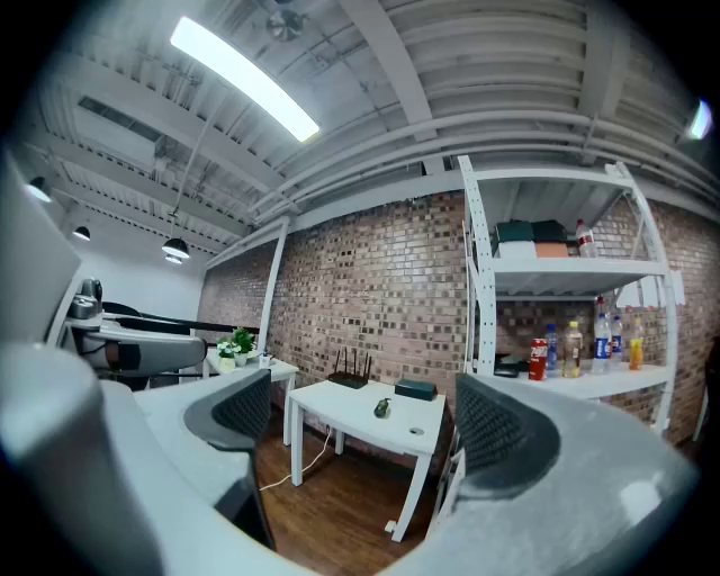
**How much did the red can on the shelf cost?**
The photo doesn't show what the red can cost.

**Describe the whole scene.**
A robot's gripper is open in the foreground of a room with a brick wall and a white ceiling with exposed beams and pipes. Beyond it are white tables, one holding a black device with antennas, a dark box and a small dark green object. To the right stands a white shelving unit with drinks and boxes, and to the left are a robot arm and some potted plants.

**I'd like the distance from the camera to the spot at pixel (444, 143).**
~0.99 m

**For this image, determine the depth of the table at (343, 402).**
~0.82 m

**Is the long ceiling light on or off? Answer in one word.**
On

